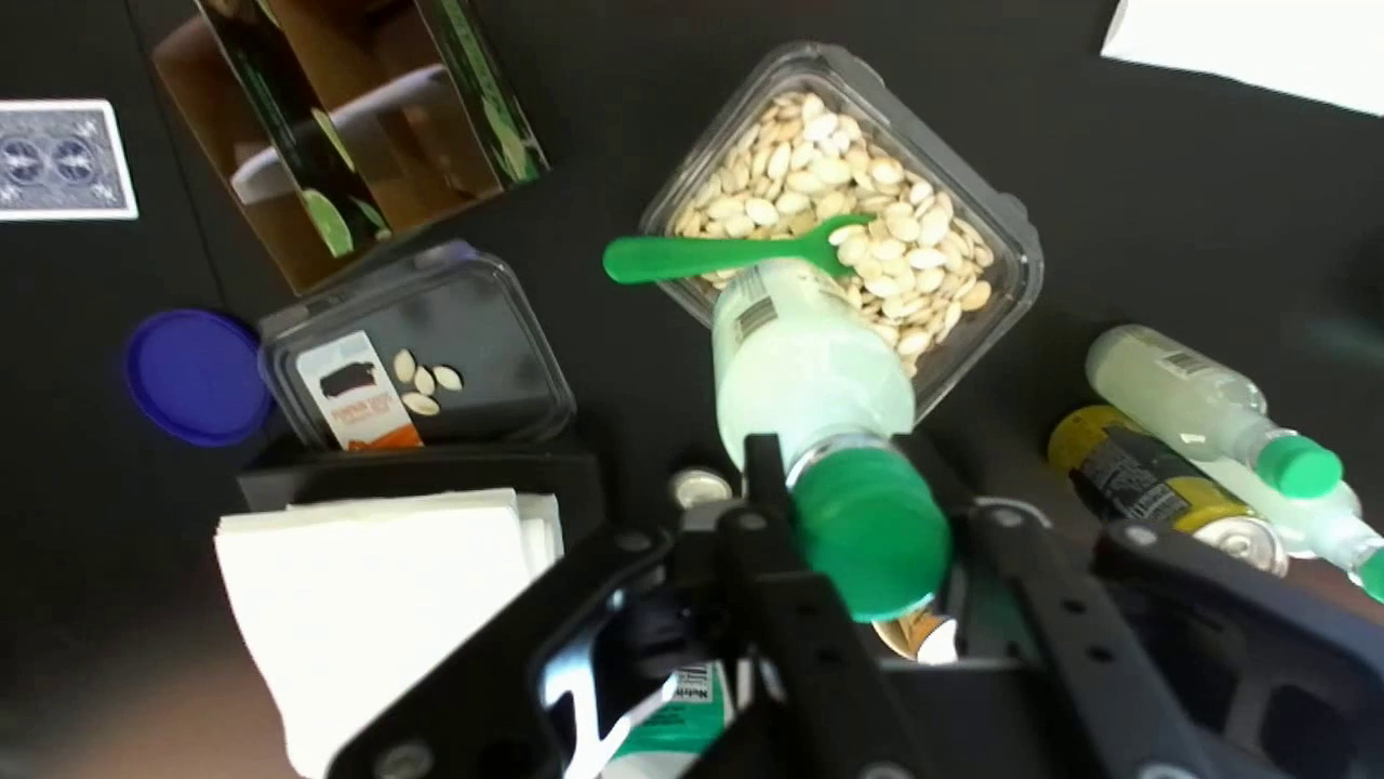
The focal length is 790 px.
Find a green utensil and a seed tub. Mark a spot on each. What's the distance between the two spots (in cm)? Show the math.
Green utensil: pixel (702, 258), depth: about 40.0 cm
Seed tub: pixel (946, 153), depth: about 39.2 cm
Difference across the image: about 13.1 cm
Depth difference = 40.0 - 39.2 = 0.8 cm
Straight-line distance = sqrt(difference across the image^2 + depth difference^2) = sqrt(13.1^2 + 0.8^2) = 13.1 cm
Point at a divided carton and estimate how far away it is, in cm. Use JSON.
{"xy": [487, 98], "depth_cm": 38.2}
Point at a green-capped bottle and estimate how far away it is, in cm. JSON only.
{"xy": [812, 368], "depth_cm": 18.7}
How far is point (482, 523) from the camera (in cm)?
43.0
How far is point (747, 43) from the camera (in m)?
0.432
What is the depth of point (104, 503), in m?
0.542
